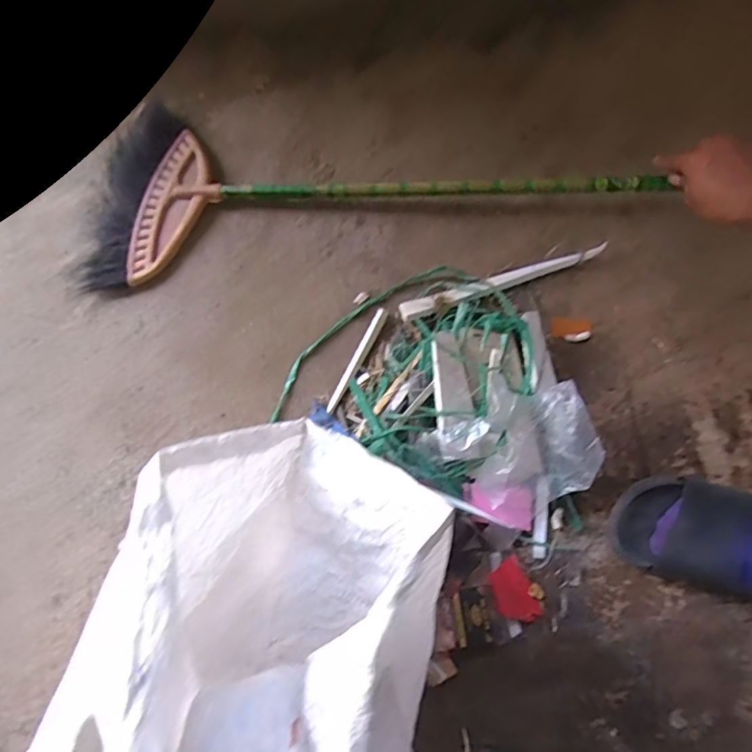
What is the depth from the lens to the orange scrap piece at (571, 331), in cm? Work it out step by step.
Edges: (549, 327), (592, 332)
True span across the line of sight ≈ 5.7 cm
Apparent span = sqrt((592 - 549)^2 + (332 - 327)^2) = 43 px
Focal length ≈ 510 px
Distance from the camera = focal length * true span / apparent span = 510 * 5.7 / 43 = 67.6 cm
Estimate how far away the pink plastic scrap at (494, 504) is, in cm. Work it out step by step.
Edges: (464, 498), (533, 503)
True span across the line of sight ≈ 8.4 cm
Apparent span = sqrt((533 - 464)^2 + (503 - 498)^2) = 69 px
Distance from the camera = focal length * true span / apparent span = 510 * 8.4 / 69 = 62.1 cm
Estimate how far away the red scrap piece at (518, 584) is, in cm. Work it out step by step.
Edges: (495, 567), (535, 621)
True span across the line of sight ≈ 8.0 cm
Apparent span = sqrt((535 - 495)^2 + (621 - 567)^2) = 67 px
Distance from the camera = focal length * true span / apparent span = 510 * 8.0 / 67 = 60.9 cm
